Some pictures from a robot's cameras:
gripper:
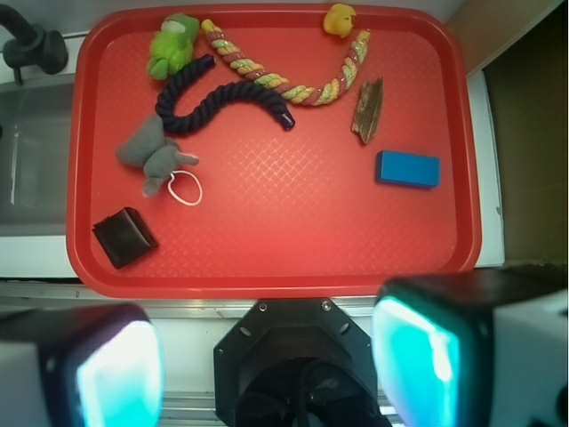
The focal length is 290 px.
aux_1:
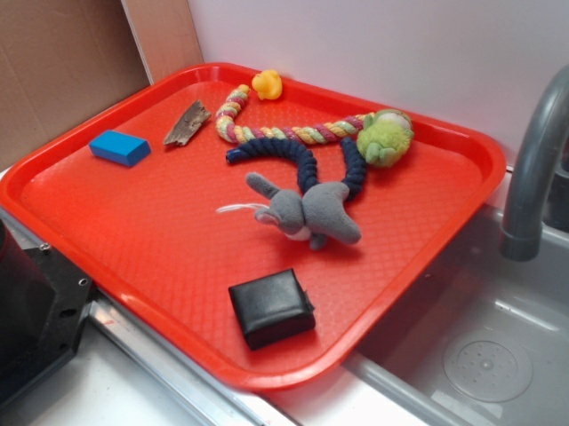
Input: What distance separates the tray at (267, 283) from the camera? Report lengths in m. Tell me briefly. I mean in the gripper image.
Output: It's about 0.281 m away.
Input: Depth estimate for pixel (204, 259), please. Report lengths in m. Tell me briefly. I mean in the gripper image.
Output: It's 0.287 m away.
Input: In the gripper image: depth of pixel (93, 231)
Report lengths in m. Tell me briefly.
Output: Estimated at 0.268 m.
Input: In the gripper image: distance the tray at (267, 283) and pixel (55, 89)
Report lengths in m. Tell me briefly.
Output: Estimated: 0.310 m.
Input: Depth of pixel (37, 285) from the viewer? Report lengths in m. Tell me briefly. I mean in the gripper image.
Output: I'd estimate 0.284 m.
